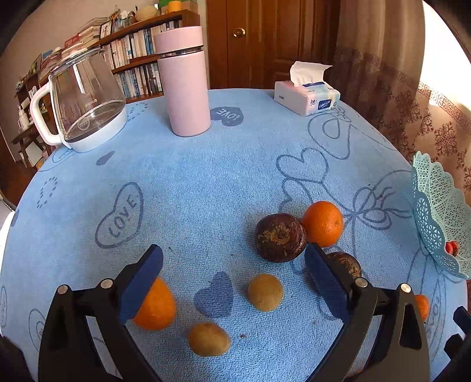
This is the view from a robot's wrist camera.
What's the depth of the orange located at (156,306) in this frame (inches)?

Approximately 3.6 in.

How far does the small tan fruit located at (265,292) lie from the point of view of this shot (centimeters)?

Roughly 10.4 cm from the viewpoint.

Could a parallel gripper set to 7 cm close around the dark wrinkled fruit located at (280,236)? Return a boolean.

true

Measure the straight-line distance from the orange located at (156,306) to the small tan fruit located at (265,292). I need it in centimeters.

approx 7.1 cm

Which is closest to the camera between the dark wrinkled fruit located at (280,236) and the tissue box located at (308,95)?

Closer: the dark wrinkled fruit

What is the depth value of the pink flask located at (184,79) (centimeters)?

About 19.0 cm from the camera.

